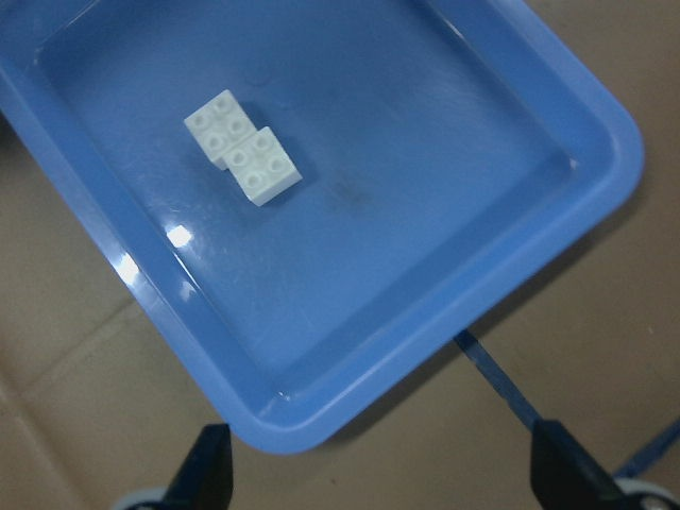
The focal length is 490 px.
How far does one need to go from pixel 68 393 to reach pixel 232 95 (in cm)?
21.1

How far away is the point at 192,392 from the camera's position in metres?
0.29

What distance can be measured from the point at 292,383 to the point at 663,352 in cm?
20.5

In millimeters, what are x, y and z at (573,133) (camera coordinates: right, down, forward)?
(131, -69, 280)

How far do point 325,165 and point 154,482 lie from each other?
8.43 inches

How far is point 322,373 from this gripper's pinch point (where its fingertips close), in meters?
0.13

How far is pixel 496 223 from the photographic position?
28.4 cm

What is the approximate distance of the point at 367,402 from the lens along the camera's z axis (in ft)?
0.83

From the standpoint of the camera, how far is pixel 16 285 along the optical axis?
1.030 feet

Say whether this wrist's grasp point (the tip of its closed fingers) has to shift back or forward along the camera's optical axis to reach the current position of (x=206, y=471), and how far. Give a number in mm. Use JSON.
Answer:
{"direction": "back", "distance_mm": 41}

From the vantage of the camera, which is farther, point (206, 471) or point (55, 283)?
point (55, 283)

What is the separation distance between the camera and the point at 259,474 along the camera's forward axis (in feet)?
0.93

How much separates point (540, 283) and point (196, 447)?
21.4 centimetres

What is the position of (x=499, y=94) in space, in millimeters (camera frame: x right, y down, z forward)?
(93, -95, 291)

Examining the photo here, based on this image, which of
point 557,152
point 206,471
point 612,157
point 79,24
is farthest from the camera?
point 79,24

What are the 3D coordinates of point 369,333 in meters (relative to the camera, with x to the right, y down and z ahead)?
(0.016, 0.045, 0.286)

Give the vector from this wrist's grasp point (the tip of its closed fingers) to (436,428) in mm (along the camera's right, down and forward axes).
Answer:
(41, 40, 116)

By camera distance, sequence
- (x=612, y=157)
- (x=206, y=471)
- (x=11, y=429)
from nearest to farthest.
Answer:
(x=206, y=471) < (x=612, y=157) < (x=11, y=429)

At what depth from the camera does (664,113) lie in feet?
0.92

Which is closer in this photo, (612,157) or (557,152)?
(612,157)

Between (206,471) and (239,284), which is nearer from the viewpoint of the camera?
(206,471)

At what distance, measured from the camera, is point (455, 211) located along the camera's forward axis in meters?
0.29

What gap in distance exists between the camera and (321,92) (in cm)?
30.4

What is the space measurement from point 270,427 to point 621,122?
9.44 inches

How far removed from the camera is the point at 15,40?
1.019 feet

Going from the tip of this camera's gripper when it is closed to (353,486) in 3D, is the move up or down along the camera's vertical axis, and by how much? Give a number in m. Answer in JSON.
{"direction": "down", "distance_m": 0.073}

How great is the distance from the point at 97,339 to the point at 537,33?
0.31 m
